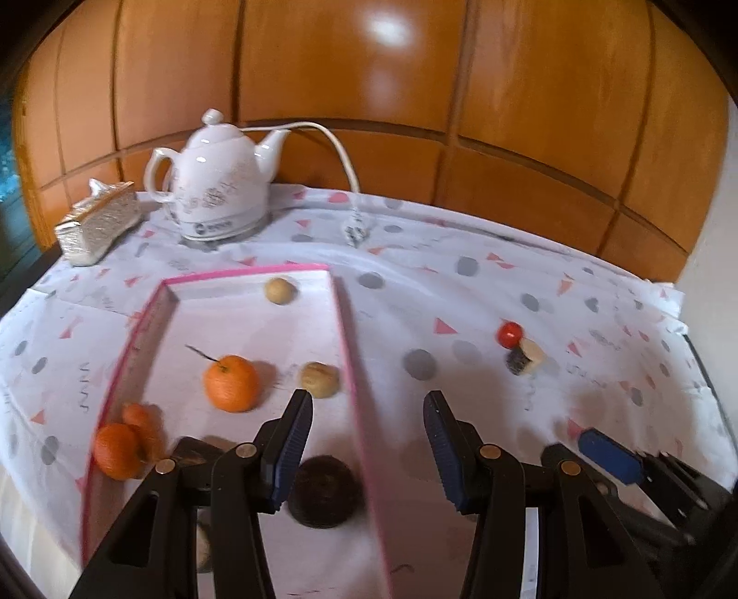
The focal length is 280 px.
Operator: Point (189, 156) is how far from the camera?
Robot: 11.0 inches
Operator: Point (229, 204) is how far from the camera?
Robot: 12.8 inches
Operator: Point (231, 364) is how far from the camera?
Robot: 6.8 inches
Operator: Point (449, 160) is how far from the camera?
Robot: 16.1 inches
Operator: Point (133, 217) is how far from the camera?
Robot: 15.6 inches
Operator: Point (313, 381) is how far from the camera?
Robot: 7.3 inches
